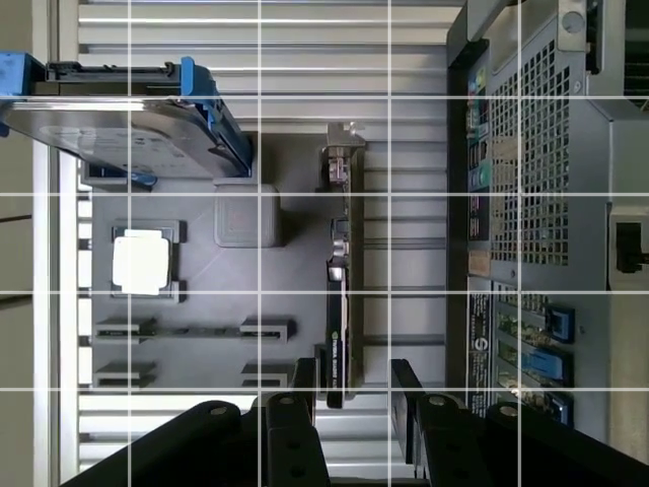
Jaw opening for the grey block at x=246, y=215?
29 mm
